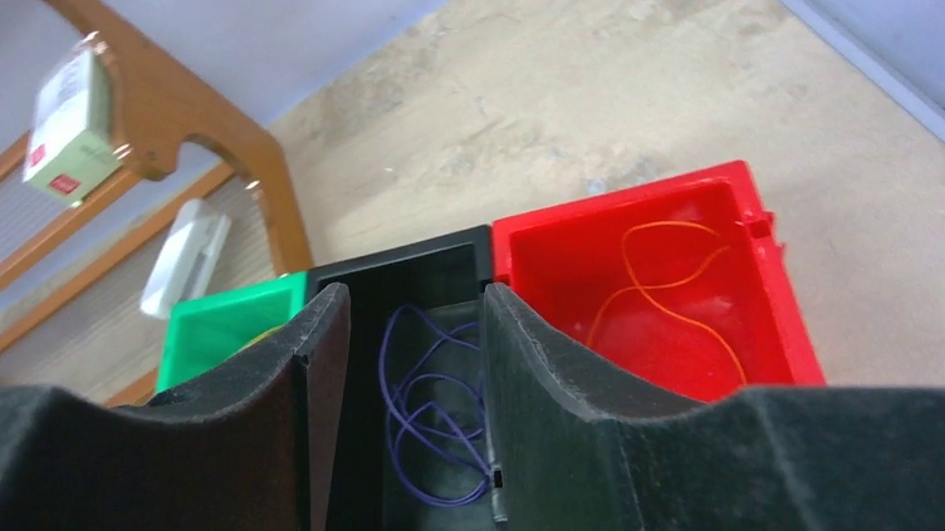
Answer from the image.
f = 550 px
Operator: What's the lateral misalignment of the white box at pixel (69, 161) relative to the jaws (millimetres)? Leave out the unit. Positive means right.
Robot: -209
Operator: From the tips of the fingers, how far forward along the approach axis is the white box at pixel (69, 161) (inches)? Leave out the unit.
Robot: 6.1
